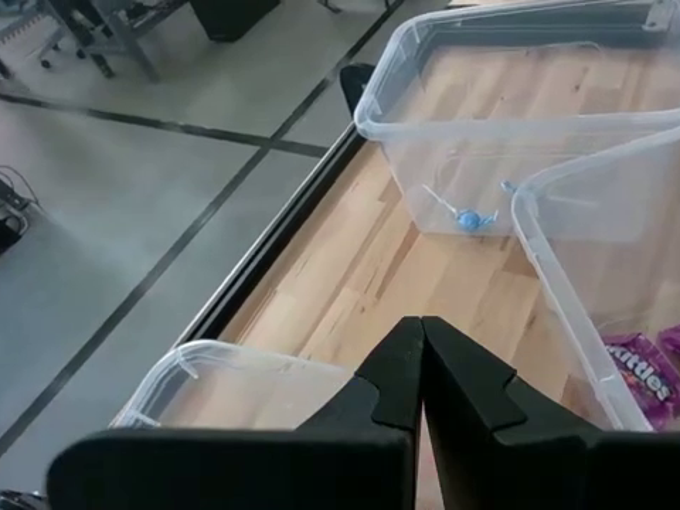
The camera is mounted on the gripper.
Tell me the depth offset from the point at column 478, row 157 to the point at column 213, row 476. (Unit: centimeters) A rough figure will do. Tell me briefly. -31 centimetres.
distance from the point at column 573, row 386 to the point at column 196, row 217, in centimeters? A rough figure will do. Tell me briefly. Just about 205 centimetres.
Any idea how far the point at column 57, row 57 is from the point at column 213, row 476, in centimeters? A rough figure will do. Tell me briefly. ~504 centimetres
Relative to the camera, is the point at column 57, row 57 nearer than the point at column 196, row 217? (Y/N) N
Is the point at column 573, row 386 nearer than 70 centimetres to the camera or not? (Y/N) Y
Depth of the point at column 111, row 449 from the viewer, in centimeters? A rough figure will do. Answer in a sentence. The depth is 3 centimetres.
